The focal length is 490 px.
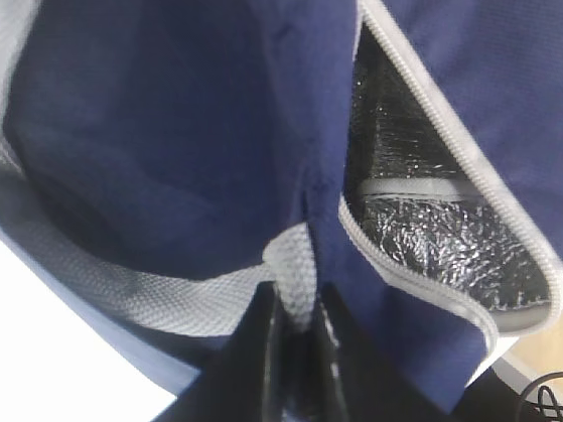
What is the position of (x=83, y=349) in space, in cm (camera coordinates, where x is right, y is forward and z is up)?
(-10.3, 26.5, -7.2)

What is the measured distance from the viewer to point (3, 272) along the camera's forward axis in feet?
0.839

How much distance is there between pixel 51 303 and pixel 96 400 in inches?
2.20

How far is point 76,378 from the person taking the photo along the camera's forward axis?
0.869ft

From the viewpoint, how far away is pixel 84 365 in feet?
0.871

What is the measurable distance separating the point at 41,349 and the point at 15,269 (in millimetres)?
44

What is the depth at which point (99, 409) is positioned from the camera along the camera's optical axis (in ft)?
0.878

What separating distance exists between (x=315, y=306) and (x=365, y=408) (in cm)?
3.3

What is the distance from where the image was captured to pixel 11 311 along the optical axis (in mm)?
257

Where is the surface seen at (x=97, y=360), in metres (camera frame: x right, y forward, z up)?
(-0.097, 0.267, -0.078)

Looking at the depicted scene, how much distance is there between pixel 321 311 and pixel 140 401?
207 millimetres

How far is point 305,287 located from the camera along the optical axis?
0.325 feet

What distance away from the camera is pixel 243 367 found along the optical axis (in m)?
0.082

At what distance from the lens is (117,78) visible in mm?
143

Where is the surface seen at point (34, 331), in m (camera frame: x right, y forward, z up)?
(-0.126, 0.260, -0.062)

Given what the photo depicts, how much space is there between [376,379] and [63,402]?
0.236m

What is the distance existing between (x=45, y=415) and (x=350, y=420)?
0.246 meters

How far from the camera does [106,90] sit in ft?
0.471
